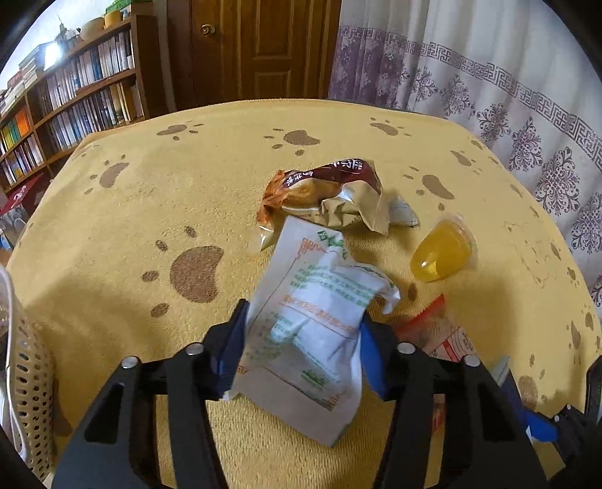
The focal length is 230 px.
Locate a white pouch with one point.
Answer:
(312, 320)

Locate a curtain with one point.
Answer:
(489, 87)

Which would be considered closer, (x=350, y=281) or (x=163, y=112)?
(x=350, y=281)

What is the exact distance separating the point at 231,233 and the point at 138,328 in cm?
9.3

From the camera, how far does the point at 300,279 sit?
0.11 m

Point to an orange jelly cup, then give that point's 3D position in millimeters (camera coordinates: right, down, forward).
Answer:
(442,254), at (97, 5, 135)

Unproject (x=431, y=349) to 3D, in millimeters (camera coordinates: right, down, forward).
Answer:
(68, 53, 96)

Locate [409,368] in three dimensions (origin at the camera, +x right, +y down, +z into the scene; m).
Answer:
(0.038, 0.042, 0.065)

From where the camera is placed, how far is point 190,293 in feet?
0.43

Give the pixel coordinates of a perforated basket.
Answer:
(28, 380)

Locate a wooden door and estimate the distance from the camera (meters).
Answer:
(256, 52), 0.810 meters

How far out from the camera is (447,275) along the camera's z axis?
147 millimetres

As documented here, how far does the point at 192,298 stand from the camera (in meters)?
0.13

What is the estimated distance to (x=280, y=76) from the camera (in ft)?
3.06

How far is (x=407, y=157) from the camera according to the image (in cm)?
25.2

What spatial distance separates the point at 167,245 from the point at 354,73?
925mm

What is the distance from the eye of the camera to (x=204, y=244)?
0.15 meters

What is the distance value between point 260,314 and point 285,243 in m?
0.04

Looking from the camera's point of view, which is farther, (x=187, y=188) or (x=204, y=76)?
(x=204, y=76)

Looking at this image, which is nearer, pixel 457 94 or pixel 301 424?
pixel 301 424

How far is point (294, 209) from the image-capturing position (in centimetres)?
12.8

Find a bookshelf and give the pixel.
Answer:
[71,109]

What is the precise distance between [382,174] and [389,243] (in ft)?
0.30
